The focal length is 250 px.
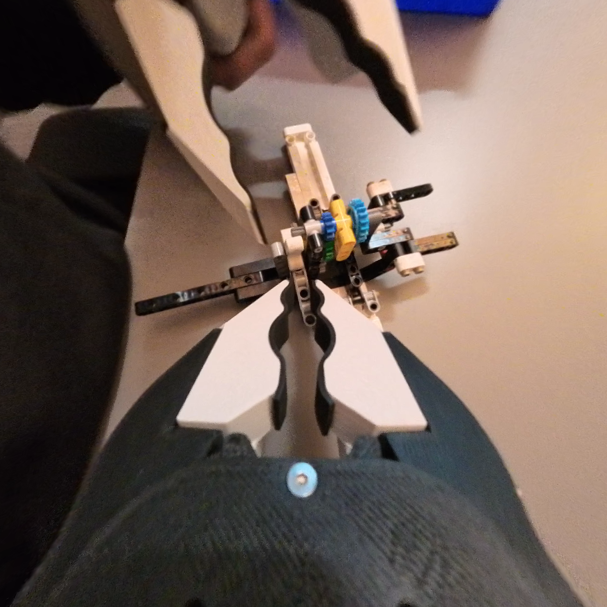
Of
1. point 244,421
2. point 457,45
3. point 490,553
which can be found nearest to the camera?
point 490,553

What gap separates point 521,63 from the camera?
0.647 ft

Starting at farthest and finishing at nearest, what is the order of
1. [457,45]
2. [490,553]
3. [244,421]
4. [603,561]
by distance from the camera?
[457,45], [603,561], [244,421], [490,553]

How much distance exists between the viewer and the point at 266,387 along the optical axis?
2.86 inches

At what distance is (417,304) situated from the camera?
0.17 meters

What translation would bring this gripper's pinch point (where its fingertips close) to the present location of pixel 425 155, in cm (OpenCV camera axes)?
(9.2, -9.8, 4.0)

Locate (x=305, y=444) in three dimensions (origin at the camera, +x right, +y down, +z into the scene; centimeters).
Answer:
(0.1, 8.9, 16.2)

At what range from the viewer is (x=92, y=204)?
0.696 ft

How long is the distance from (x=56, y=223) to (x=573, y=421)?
0.33 metres

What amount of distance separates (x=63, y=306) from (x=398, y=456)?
186 mm

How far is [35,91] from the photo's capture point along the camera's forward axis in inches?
8.33

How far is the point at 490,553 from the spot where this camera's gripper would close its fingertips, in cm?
12.8

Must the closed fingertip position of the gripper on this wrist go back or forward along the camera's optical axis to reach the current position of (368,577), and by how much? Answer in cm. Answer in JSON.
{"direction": "back", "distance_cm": 11.4}

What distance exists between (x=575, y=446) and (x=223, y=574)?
0.20 m

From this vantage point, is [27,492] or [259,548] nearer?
[259,548]

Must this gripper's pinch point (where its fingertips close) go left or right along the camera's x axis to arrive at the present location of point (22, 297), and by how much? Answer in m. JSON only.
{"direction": "left", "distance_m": 0.143}

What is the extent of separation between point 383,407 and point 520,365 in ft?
0.46

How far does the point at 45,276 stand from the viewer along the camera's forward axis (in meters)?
0.14

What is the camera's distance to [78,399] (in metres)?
0.15

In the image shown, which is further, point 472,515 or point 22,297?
point 22,297

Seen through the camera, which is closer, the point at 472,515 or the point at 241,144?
the point at 472,515

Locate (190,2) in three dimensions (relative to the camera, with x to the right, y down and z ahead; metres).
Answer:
(-0.051, -0.137, 0.116)

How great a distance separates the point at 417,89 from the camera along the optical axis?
0.21 meters

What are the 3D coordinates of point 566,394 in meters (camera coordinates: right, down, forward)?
(0.152, 0.053, 0.147)

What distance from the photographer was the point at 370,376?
0.08 meters

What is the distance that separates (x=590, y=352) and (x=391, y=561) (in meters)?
0.19

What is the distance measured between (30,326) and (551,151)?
340 mm
